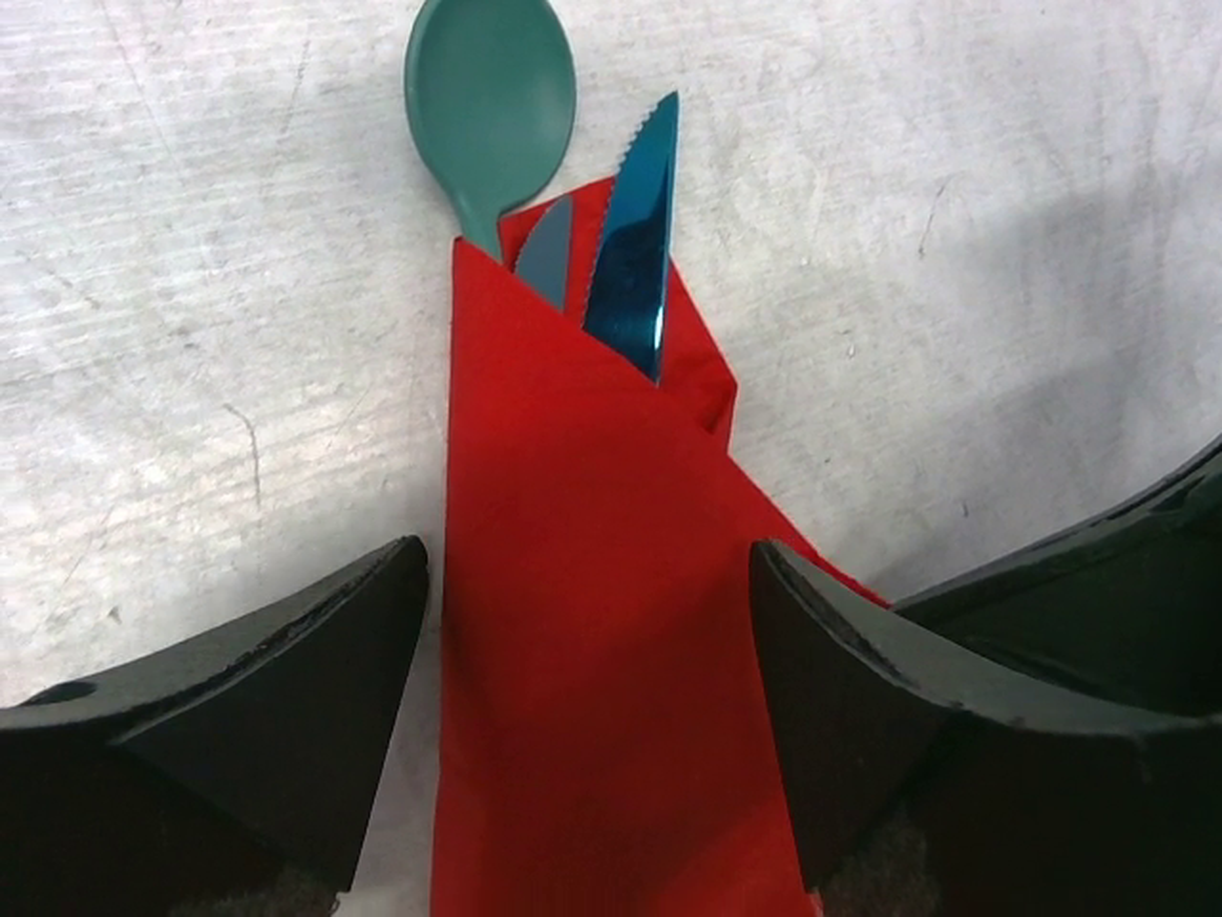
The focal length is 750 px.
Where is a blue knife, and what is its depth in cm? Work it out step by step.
Location: (634, 230)
Opposite edges: (602, 231), (670, 237)
Apparent size = √((670 - 602)² + (237 - 231)²) = 68 px
Real size ≈ 1.6 cm
Depth = focal length × real size / apparent size = 750 × 1.6 / 68 = 17.6 cm
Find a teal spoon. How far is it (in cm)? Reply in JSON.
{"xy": [491, 98], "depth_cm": 15.4}
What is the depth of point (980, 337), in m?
0.20
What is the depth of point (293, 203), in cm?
15.1
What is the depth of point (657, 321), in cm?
16.7
